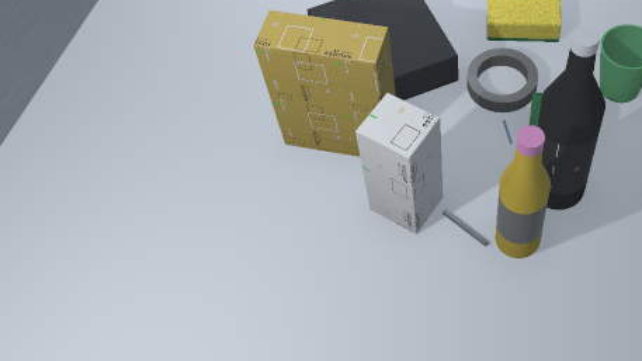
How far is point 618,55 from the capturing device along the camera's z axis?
3.674 ft

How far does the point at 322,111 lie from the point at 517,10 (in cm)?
36.8

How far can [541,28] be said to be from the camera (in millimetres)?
1178

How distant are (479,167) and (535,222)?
0.176 metres

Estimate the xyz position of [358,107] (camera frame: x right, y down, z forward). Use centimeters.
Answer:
(5.0, -9.5, 103.2)

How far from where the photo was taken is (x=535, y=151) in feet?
2.729

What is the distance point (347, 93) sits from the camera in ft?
3.325

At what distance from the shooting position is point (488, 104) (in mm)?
1135

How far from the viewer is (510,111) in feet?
3.732

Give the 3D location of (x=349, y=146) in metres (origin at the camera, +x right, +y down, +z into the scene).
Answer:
(0.040, -0.047, 1.118)

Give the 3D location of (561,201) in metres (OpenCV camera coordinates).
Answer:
(0.318, 0.028, 1.021)

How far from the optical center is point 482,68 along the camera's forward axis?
1176 millimetres

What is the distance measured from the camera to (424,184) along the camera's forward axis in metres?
0.988

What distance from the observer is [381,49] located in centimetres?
96.2
